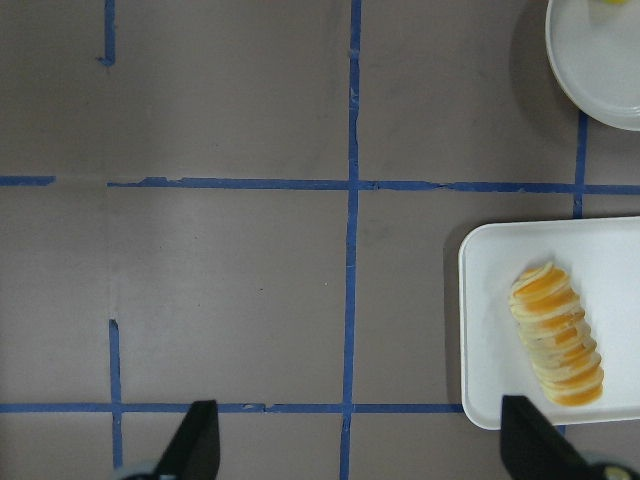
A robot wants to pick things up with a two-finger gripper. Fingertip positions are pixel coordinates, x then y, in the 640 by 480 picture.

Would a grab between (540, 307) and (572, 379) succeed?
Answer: No

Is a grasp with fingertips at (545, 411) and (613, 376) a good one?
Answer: No

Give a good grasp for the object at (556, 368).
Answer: [[512, 347], [589, 316]]

